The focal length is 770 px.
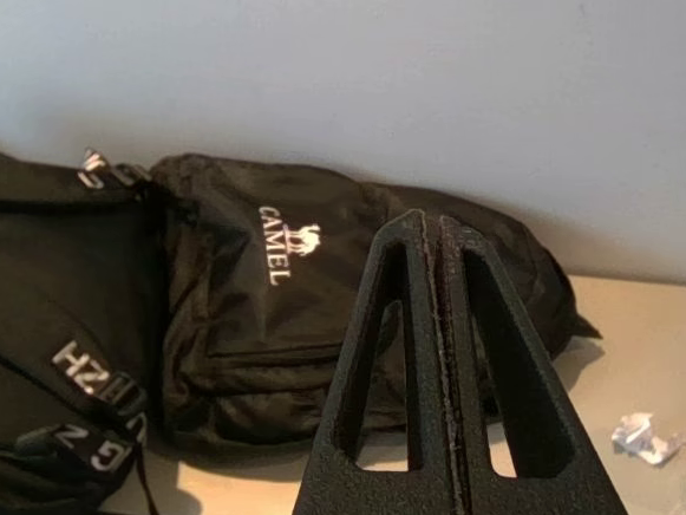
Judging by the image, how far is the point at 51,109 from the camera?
0.824 metres

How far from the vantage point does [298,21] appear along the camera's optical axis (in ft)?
2.284

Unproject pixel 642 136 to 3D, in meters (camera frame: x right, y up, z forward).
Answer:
(0.287, 0.115, 0.720)

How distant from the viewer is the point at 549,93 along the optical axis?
704 mm

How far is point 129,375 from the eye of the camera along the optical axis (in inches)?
23.57

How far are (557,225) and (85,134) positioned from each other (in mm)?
519

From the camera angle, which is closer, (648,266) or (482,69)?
(482,69)

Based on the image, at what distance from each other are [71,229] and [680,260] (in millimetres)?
625

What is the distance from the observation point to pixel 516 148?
0.753 meters

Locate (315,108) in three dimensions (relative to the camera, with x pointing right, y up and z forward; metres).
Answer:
(-0.026, 0.147, 0.759)

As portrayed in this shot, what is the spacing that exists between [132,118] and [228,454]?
0.363 metres

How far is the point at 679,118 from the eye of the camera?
69.9cm

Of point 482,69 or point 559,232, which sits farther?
point 559,232

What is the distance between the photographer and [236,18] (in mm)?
703

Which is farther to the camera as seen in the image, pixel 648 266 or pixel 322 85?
pixel 648 266

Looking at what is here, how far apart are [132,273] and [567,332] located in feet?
1.358

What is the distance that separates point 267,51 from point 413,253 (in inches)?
25.48

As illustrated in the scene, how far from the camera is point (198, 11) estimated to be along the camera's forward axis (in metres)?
0.706

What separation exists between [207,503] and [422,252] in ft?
2.076

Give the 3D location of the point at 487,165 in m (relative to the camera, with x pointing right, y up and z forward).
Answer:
(0.147, 0.093, 0.776)

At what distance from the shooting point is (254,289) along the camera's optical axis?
0.713 m
